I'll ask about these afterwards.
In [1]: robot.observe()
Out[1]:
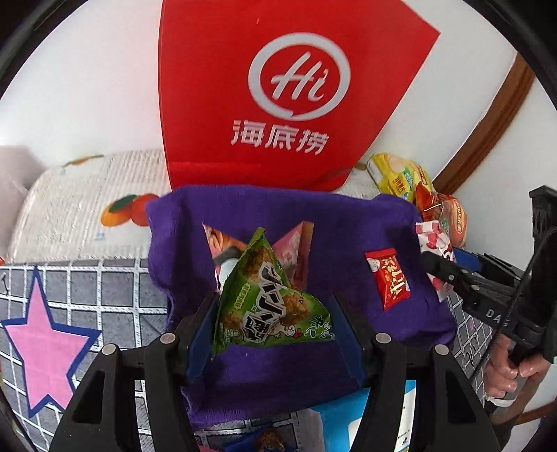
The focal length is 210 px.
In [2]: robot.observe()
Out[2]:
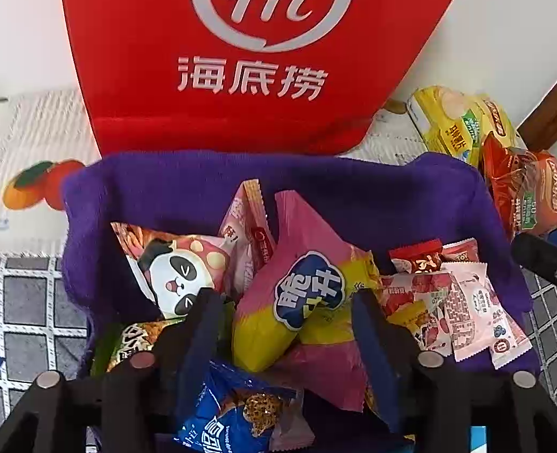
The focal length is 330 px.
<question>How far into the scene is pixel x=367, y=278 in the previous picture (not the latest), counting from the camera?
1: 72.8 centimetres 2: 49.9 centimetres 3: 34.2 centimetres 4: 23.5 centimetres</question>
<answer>4</answer>
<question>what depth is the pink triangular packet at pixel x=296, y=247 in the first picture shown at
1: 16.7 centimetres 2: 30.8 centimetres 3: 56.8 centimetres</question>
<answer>1</answer>
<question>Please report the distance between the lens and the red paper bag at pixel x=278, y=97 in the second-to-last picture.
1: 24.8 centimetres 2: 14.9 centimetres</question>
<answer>2</answer>
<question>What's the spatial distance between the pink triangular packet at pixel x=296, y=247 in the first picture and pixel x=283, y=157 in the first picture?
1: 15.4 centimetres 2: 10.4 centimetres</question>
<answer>2</answer>
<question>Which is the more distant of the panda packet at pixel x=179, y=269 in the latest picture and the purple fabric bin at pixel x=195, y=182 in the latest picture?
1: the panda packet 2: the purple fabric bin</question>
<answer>2</answer>
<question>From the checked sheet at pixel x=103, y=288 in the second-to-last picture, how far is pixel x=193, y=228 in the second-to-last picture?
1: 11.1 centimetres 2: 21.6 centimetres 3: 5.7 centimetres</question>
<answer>1</answer>
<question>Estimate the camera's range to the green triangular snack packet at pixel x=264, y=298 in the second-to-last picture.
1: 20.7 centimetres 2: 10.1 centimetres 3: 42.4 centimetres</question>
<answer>2</answer>
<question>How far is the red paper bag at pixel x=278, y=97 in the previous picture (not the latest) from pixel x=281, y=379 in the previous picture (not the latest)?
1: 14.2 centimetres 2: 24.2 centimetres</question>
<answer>2</answer>
